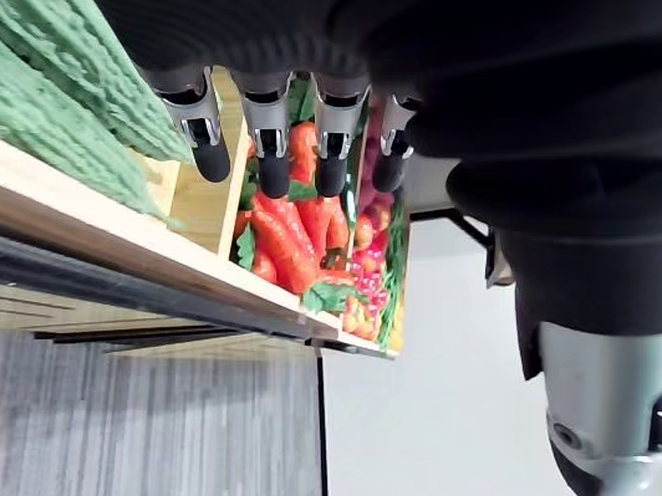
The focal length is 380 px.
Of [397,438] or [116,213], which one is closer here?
[116,213]

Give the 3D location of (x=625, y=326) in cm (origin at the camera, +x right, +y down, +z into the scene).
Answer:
(6.9, 1.8, 8.6)

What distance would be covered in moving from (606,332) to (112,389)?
1.05 meters

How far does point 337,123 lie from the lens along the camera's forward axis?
15.4cm

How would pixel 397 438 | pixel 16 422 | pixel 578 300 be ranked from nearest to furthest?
1. pixel 578 300
2. pixel 16 422
3. pixel 397 438

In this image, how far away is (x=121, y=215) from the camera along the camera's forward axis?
0.628 ft

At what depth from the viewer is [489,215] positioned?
7.6 centimetres

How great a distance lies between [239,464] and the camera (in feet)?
4.48

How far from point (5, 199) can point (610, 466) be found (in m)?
0.23

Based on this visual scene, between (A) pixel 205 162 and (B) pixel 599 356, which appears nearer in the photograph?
(B) pixel 599 356

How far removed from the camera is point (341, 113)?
14.7 centimetres

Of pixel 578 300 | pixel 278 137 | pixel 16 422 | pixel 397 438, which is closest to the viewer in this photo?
pixel 578 300

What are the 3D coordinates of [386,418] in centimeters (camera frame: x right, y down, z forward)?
(34.1, 104.7, 231.9)

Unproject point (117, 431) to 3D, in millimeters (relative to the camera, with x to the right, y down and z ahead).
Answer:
(-502, 434, 915)

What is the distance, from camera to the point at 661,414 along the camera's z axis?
100 mm

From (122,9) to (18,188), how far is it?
11.0cm

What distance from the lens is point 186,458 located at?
110.3cm

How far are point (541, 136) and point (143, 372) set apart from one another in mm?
1124

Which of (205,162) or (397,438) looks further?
(397,438)

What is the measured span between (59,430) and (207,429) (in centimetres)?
48.5

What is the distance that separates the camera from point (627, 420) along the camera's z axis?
0.342ft

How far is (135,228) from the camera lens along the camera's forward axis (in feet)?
0.67

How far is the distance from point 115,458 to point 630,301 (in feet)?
3.63
